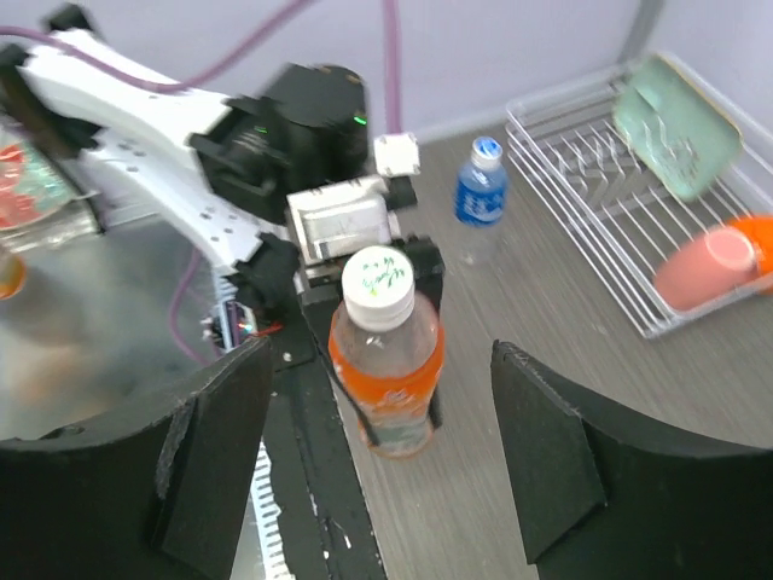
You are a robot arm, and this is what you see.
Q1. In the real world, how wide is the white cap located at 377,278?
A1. Roughly 2.8 cm

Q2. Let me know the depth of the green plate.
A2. Roughly 71.8 cm

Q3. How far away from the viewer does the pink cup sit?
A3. Roughly 55.4 cm

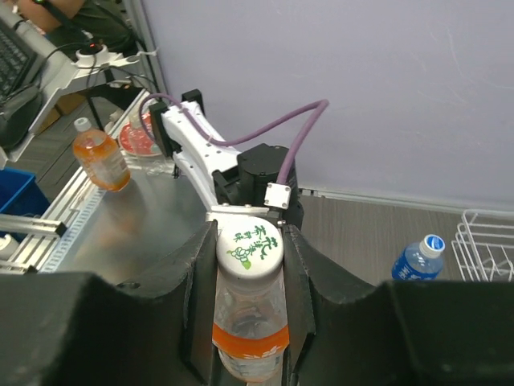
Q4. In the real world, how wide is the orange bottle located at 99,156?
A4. Roughly 10.2 cm

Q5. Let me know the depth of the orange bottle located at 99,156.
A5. Roughly 74.6 cm

